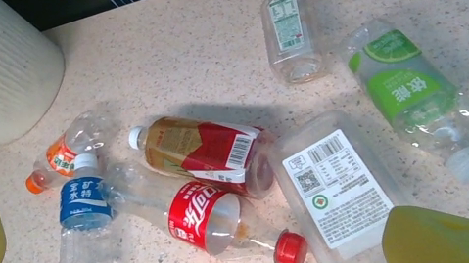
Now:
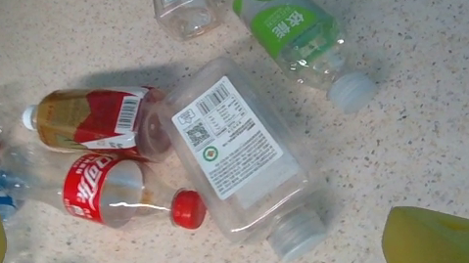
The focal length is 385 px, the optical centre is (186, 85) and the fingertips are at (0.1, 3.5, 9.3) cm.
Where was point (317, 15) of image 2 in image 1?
[441, 84]
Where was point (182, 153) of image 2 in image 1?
[291, 197]
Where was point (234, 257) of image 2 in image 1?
out of view
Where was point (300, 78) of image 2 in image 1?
[415, 141]
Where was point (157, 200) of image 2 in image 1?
[253, 235]
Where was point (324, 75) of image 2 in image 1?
[438, 141]
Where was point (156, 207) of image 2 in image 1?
[258, 243]
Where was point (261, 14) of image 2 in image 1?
[381, 75]
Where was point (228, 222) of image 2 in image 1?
out of view
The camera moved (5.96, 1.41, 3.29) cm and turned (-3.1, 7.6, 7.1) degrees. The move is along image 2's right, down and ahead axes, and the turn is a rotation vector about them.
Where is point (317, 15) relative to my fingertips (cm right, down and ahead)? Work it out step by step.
Same point in image 1: (441, 84)
Lens distortion: small
Corrected for the turn = (441, 84) rotated by (3.1, -7.6, -7.1) degrees = (371, 38)
Parallax in x = 371 − 317 = 54 px
Pixels from centre = 371 − 186 = 185 px
Depth = (focal length × move right − pixels from centre × move ahead) / parallax = (385 × 5.96 − 185 × 3.29) / 54 = (2294.6 − 608.65) / 54 = 1685.95 / 54 = 31.2 cm
Right of the camera = (x − centre x) × depth / focal length = (317 − 186) × 31.2 / 385 = 10.6 cm
Down from the camera = (y − centre y) × depth / focal length = (15 − 85) × 31.2 / 385 = -5.7 cm
Offset = (right, down, depth) − fingertips = (10.6, -5.7, 31.2) − (0.1, 3.5, 9.3) = (10.5, -9.2, 21.9) cm
Between the fingers? no
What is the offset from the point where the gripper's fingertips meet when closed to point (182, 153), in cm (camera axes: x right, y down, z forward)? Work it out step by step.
Same point in image 1: (291, 197)
Lens distortion: small
Corrected for the turn = (291, 197) rotated by (3.1, -7.6, -7.1) degrees = (248, 162)
Parallax in x = 248 − 182 = 66 px
Pixels from centre = 248 − 186 = 62 px
Depth = (focal length × move right − pixels from centre × move ahead) / parallax = (385 × 5.96 − 62 × 3.29) / 66 = (2294.6 − 203.98) / 66 = 2090.62 / 66 = 31.7 cm
Right of the camera = (x − centre x) × depth / focal length = (182 − 186) × 31.7 / 385 = -0.3 cm
Down from the camera = (y − centre y) × depth / focal length = (153 − 85) × 31.7 / 385 = 5.6 cm
Offset = (right, down, depth) − fingertips = (-0.3, 5.6, 31.7) − (0.1, 3.5, 9.3) = (-0.4, 2.1, 22.4) cm
Between the fingers? no
